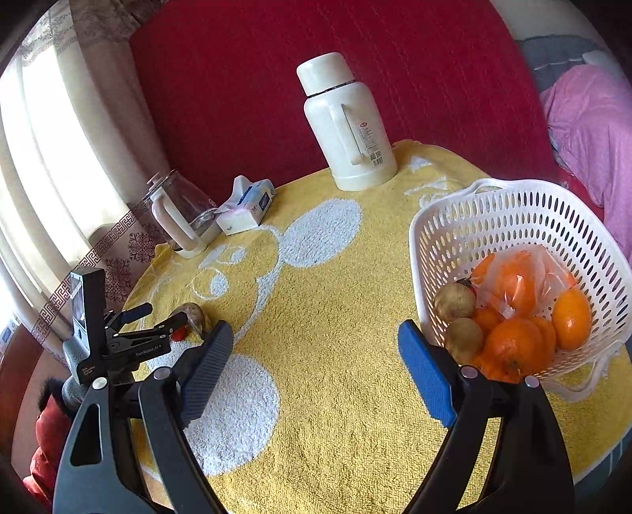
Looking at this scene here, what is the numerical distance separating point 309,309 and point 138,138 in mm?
1158

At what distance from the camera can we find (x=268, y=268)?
343 mm

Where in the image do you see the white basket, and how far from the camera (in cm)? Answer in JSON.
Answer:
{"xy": [494, 210], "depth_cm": 16.8}

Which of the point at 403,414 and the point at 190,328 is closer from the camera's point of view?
the point at 403,414

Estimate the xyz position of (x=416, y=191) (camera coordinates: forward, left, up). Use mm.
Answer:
(328, -153, 100)

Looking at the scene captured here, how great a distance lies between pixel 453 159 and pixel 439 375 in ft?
1.409

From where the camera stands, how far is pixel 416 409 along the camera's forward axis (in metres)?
0.134

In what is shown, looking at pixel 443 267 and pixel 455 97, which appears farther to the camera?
pixel 455 97

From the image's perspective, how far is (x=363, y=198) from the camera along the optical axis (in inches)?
14.51

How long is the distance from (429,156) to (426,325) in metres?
0.391

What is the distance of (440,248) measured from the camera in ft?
0.623

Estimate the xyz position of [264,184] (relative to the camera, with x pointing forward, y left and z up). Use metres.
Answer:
(0.508, 0.108, 0.165)

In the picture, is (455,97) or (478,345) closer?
(478,345)

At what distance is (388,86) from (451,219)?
80.6 cm

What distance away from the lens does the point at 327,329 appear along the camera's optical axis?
0.734ft

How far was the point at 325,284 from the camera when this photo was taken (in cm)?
27.1

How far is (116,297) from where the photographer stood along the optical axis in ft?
1.969

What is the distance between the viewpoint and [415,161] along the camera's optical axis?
39.2 centimetres
